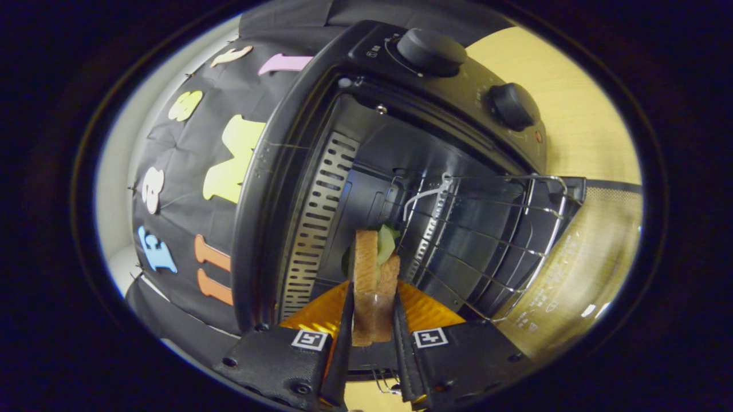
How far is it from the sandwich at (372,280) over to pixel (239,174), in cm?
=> 60.7 centimetres
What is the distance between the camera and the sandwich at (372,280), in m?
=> 0.113 metres
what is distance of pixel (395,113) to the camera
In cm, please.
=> 7.8 centimetres
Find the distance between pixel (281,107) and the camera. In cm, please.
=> 6.2 centimetres
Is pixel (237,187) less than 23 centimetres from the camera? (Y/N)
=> N
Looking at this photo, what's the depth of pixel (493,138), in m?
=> 0.080 metres
